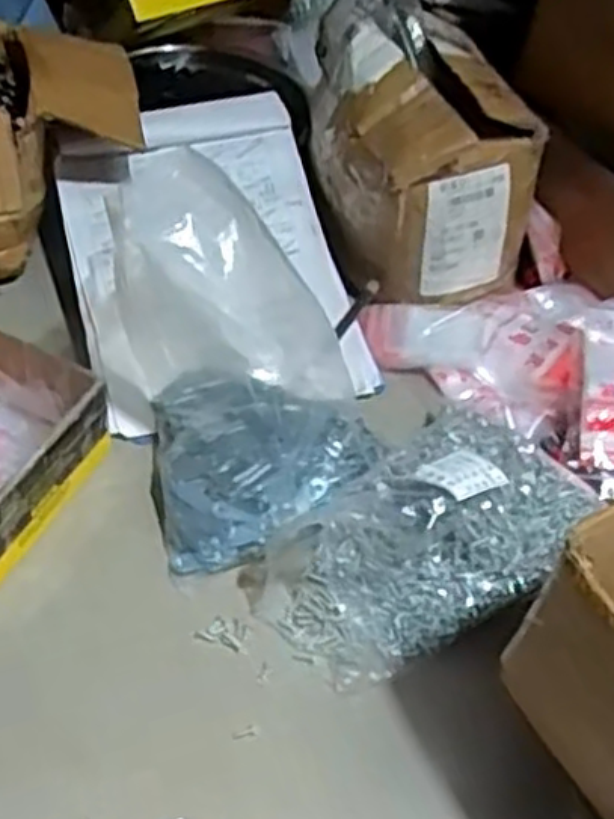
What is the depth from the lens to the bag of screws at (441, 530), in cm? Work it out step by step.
Edge pixels: (294, 649), (548, 456)
Real size across the view ≈ 21.3 cm
Size in the image = √((548 - 294)² + (649 - 456)²) = 319 px
Focal length ≈ 960 px
Distance from the camera = focal length · real size / size in the image = 960 · 21.3 / 319 = 64.1 cm
